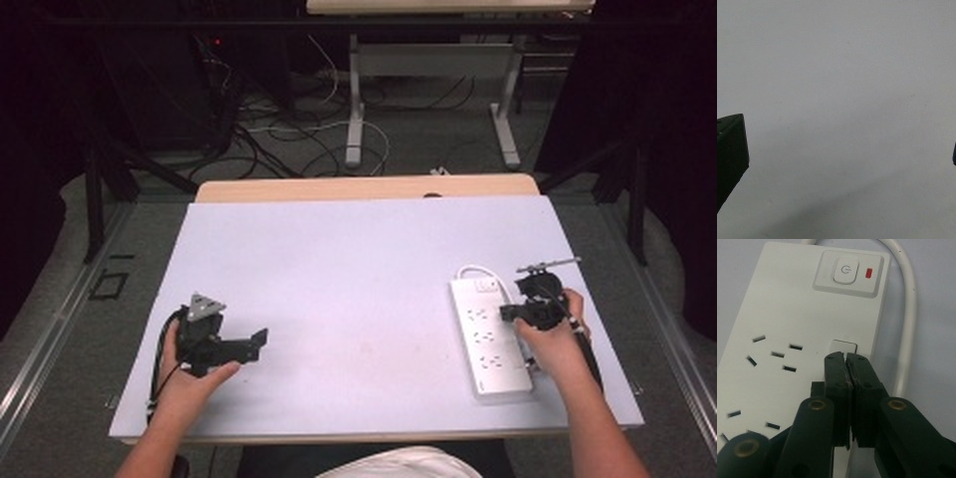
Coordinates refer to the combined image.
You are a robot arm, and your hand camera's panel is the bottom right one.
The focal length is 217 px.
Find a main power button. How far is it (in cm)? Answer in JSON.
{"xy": [844, 271], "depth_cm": 12.7}
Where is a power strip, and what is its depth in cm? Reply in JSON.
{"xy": [783, 334], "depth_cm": 12.6}
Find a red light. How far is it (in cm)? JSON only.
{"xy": [869, 272], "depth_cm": 12.5}
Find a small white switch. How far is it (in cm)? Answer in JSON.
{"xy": [844, 346], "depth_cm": 11.8}
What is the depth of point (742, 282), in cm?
16.9
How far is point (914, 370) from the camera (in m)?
0.133
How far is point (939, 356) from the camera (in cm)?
13.3
